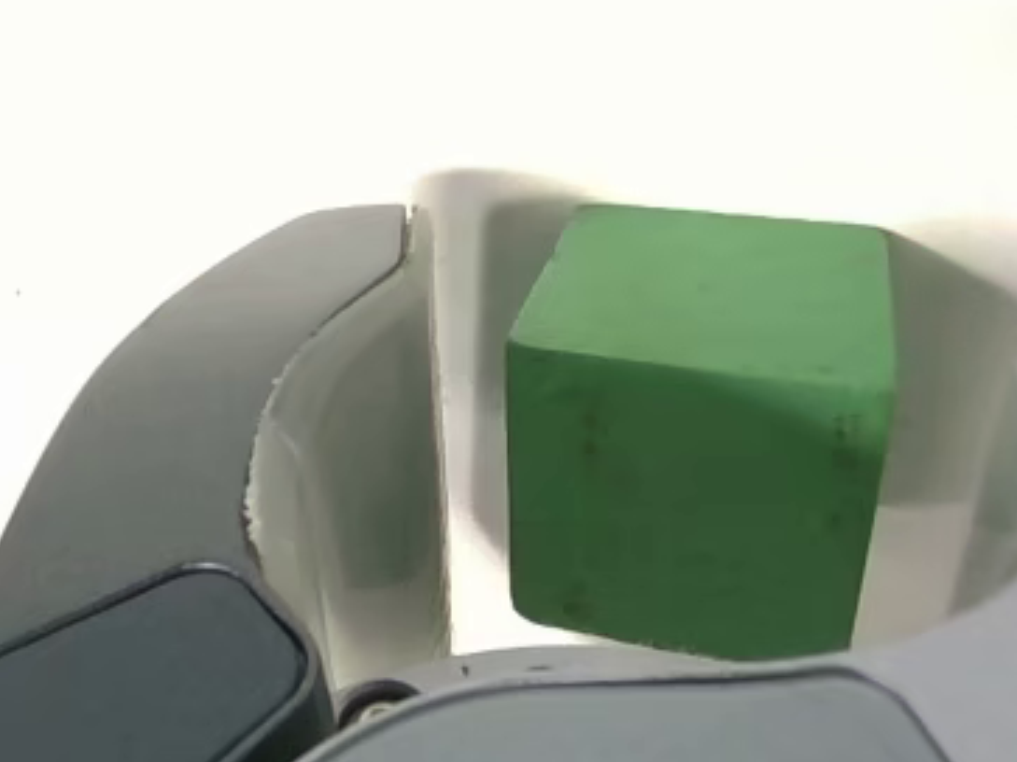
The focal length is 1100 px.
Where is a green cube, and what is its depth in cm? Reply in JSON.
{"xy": [699, 368], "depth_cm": 10.9}
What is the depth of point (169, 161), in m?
0.17
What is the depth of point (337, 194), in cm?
15.9
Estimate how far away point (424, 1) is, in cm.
14.0
